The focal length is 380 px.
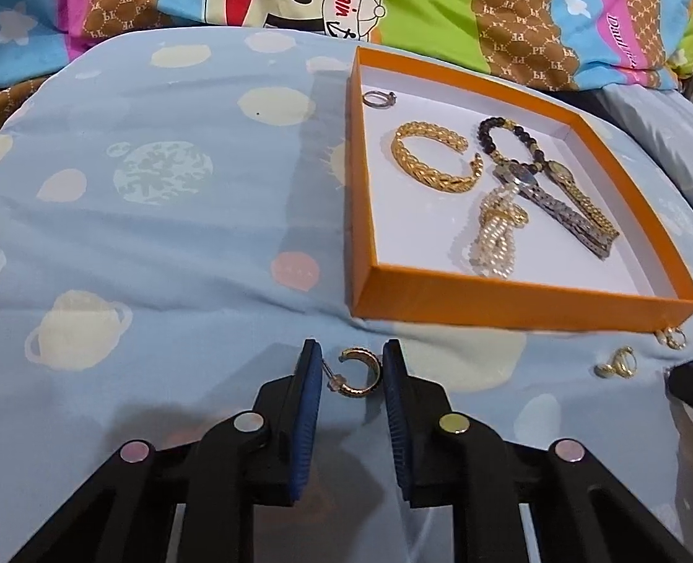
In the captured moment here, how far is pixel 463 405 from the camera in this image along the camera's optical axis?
129 millimetres

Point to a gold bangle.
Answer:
(435, 153)

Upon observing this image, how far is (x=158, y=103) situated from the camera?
7.89 inches

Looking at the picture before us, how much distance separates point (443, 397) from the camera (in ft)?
0.301

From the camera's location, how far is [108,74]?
0.215 metres

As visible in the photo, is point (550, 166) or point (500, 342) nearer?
point (500, 342)

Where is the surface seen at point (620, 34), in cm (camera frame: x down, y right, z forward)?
(-43.7, 50.4, 44.8)

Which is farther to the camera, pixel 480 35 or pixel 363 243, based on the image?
pixel 480 35

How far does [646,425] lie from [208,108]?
29.9cm

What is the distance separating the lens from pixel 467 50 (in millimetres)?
404

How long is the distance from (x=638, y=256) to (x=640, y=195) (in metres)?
0.044

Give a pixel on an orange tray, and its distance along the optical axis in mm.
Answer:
(524, 305), 135 mm

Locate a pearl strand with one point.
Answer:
(496,236)

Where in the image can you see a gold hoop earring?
(360,376)

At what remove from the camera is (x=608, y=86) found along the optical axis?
400mm

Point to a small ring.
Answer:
(380, 98)

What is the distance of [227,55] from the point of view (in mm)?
255

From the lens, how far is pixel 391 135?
0.223 metres

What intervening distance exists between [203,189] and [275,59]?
0.549 ft

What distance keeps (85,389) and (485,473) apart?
0.394 feet

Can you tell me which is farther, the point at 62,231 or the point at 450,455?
the point at 62,231

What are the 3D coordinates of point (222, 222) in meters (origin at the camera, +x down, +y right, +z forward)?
(-0.025, -0.053, 0.156)
